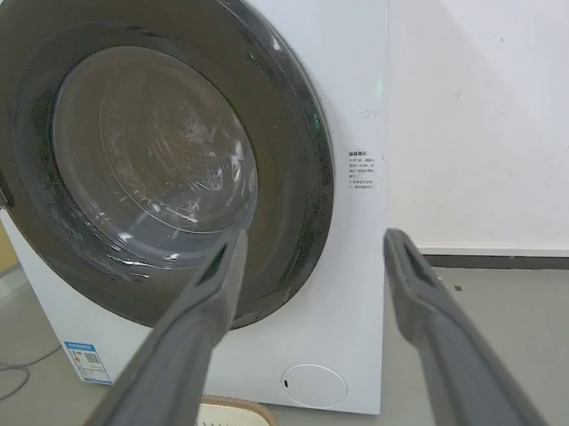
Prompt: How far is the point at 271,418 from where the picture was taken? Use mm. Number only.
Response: 463

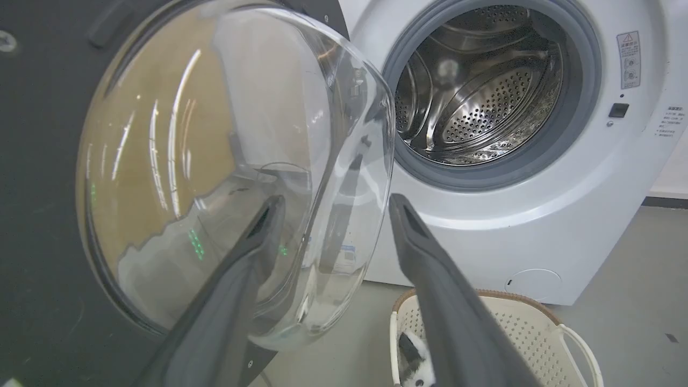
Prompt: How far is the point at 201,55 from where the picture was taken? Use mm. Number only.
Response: 164

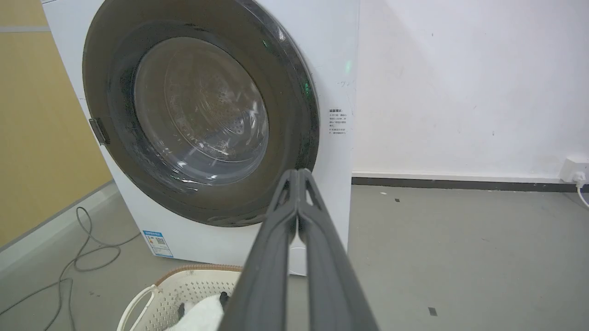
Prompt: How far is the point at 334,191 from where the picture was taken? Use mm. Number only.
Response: 468

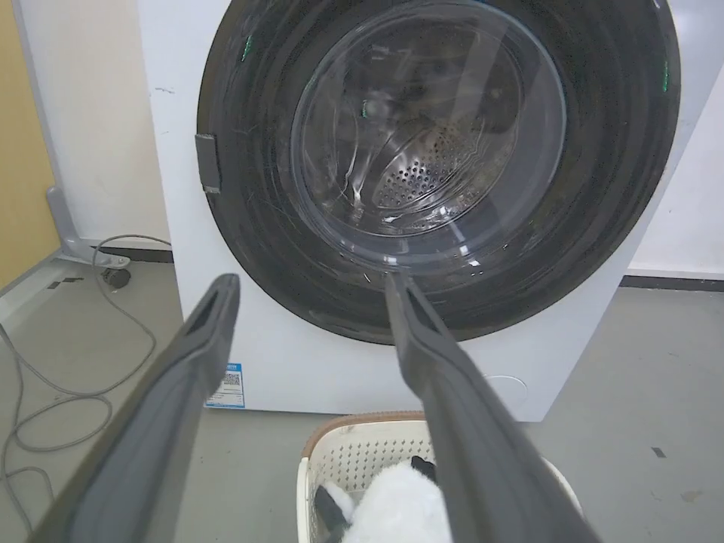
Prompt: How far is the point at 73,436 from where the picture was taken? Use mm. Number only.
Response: 571

